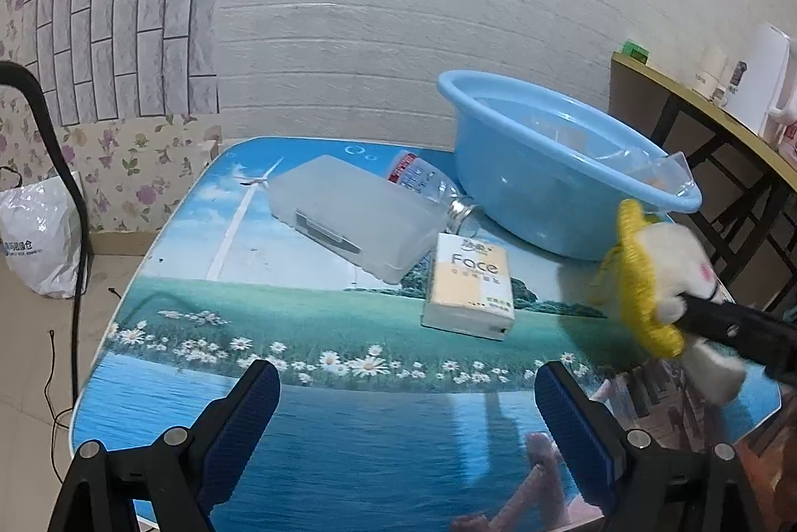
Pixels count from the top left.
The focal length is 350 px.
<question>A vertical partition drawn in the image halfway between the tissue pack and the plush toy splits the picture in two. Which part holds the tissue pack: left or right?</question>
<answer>Left.</answer>
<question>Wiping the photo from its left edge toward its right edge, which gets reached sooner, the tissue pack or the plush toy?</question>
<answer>The tissue pack.</answer>
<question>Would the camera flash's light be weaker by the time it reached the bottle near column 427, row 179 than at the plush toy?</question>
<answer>Yes.</answer>
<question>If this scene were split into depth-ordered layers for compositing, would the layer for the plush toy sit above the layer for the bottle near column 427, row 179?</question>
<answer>Yes.</answer>
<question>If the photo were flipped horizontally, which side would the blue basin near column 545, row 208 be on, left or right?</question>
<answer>Left.</answer>
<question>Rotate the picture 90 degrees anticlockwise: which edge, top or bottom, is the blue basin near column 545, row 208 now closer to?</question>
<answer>Top.</answer>
